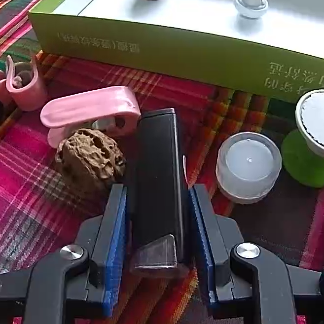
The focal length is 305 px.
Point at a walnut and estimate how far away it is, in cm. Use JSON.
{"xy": [91, 159], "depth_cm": 11.9}
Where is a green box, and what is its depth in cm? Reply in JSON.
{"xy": [207, 56], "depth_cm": 15.2}
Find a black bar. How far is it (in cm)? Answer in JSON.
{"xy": [157, 182], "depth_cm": 11.1}
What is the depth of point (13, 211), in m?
0.132
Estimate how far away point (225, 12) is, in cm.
21.3
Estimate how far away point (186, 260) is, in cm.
9.2
